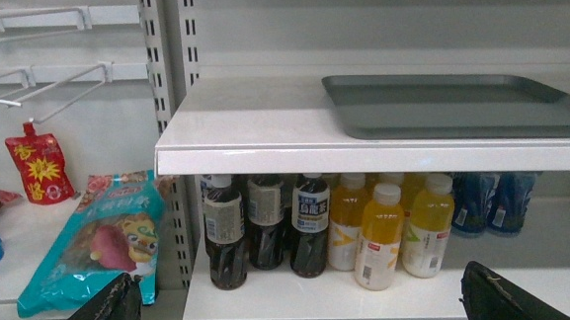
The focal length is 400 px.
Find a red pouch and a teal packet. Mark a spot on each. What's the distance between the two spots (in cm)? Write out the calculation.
Red pouch: at (38, 154), depth: about 80.3 cm
Teal packet: at (108, 238), depth: about 65.2 cm
Offset in the image plane: about 25.0 cm
Depth offset = 80.3 - 65.2 = 15.1 cm
Total distance = sqrt(offset in the image plane^2 + depth offset^2) = sqrt(25.0^2 + 15.1^2) = 29.2 cm
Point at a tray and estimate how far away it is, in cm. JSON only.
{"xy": [533, 100], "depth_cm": 61.1}
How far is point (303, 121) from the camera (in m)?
0.550
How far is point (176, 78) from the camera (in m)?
0.806
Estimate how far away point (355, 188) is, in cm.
65.1
